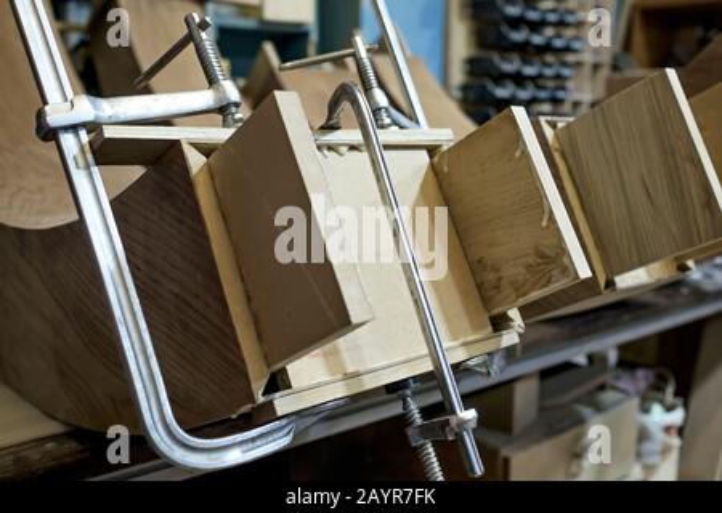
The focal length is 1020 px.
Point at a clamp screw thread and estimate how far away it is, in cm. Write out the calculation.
Pixel: (424, 448)
Edge pixels: (406, 395), (437, 481)
Size in the image = sqrt((437 - 406)**2 + (481 - 395)**2) = 91 px
True size ~ 8.3 cm
Distance = focal length * true size / size in the image = 1020 * 8.3 / 91 = 93.0 cm
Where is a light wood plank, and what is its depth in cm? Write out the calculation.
Pixel: (214, 138)
Edge pixels: (92, 145), (451, 135)
Size in the image = sqrt((451 - 92)**2 + (145 - 135)**2) = 359 px
True size ~ 29.5 cm
Distance = focal length * true size / size in the image = 1020 * 29.5 / 359 = 83.8 cm
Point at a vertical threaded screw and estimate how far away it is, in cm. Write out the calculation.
Pixel: (212, 66)
Edge pixels: (191, 15), (236, 127)
Size in the image = sqrt((236 - 191)**2 + (127 - 15)**2) = 121 px
True size ~ 10.8 cm
Distance = focal length * true size / size in the image = 1020 * 10.8 / 121 = 91.0 cm
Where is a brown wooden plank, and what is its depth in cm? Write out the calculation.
Pixel: (254, 233)
Edge pixels: (260, 105), (308, 351)
Size in the image = sqrt((308 - 260)**2 + (351 - 105)**2) = 251 px
True size ~ 20.0 cm
Distance = focal length * true size / size in the image = 1020 * 20.0 / 251 = 81.3 cm
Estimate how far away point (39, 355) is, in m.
1.035
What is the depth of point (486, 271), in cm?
97.5
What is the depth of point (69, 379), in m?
1.008
